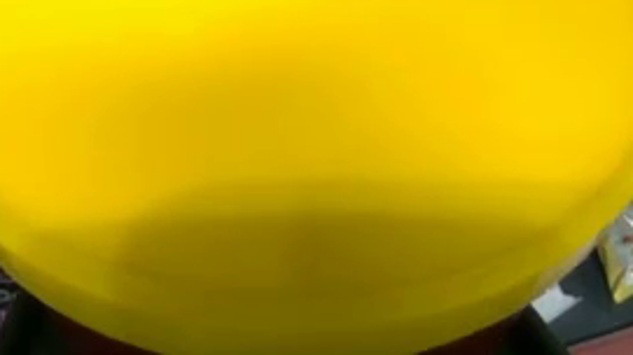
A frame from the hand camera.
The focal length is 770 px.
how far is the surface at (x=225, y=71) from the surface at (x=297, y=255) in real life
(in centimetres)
Roughly 1.6 cm

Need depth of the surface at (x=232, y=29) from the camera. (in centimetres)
Roughly 6.3 cm

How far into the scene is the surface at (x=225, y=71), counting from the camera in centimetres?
Roughly 6.1 cm

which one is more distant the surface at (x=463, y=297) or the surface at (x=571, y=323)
The surface at (x=571, y=323)

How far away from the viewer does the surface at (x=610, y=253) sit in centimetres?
Roughly 81.9 cm

